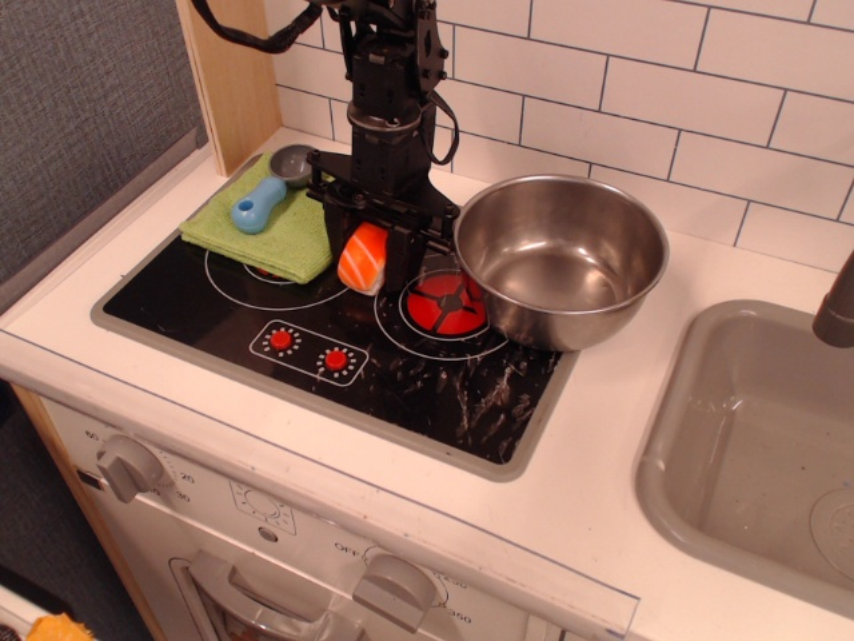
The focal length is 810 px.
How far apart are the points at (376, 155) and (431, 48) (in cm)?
6.3
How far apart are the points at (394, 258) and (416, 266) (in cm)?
3.0
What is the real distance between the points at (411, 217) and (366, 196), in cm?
2.8
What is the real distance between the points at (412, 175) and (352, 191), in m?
0.043
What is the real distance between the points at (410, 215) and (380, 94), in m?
0.074
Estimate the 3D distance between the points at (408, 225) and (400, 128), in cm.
5.9
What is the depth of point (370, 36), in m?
0.425
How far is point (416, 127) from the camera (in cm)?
43.6
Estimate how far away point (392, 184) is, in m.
0.451
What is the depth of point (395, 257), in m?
0.473
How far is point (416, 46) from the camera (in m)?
0.396
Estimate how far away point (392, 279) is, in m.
0.486
